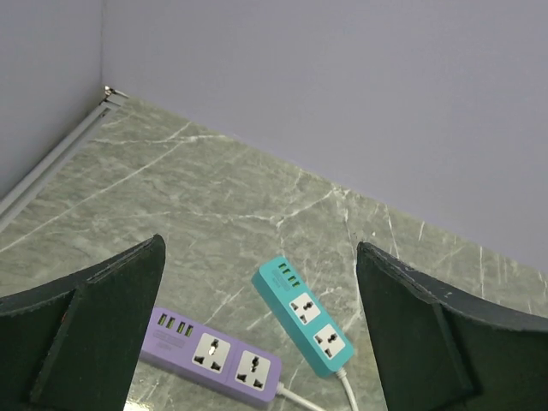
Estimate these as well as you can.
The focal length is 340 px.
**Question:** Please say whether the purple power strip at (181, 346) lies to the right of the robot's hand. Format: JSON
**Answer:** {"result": false}

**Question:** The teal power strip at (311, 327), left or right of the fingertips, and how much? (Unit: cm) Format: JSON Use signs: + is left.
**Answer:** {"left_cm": -5.3}

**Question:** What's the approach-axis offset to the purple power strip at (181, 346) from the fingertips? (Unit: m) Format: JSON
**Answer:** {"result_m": 0.028}

